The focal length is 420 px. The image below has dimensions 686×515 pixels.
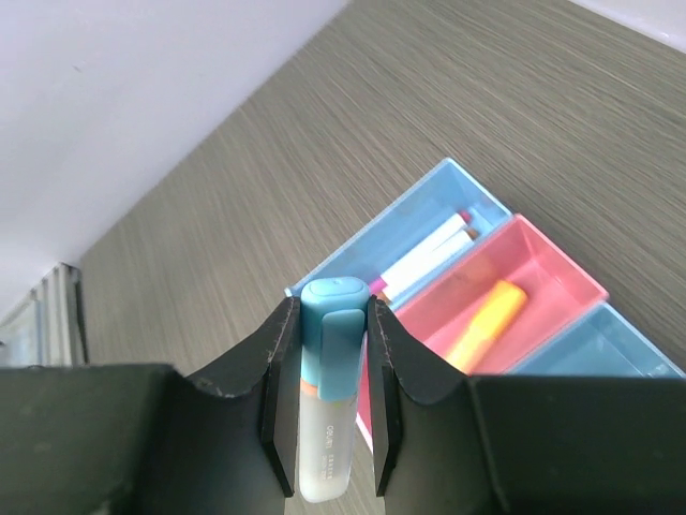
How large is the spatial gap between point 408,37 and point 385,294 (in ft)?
1.04

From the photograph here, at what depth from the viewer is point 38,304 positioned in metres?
0.68

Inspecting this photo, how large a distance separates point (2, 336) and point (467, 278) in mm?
780

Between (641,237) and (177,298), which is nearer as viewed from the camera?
(641,237)

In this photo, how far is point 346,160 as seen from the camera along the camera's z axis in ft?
1.53

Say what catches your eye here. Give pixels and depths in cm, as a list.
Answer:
- thin white pen (427, 249): 36.2 cm
- yellow marker (488, 323): 30.7 cm
- pale blue stick (327, 366): 14.4 cm

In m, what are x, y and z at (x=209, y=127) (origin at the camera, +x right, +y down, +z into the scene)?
(-0.204, -0.196, 0.631)

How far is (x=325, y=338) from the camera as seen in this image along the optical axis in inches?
5.40

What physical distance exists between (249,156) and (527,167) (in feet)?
1.14

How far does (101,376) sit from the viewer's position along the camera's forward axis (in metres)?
0.03

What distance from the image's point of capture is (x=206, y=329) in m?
0.47

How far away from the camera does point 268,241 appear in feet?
1.57

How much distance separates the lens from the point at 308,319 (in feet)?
0.45

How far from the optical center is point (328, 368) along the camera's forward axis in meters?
0.14

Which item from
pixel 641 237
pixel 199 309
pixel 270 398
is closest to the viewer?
pixel 270 398

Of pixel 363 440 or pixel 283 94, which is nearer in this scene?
pixel 363 440

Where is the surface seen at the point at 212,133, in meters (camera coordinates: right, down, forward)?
(-0.194, -0.182, 0.616)

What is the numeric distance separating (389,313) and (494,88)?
0.36 m
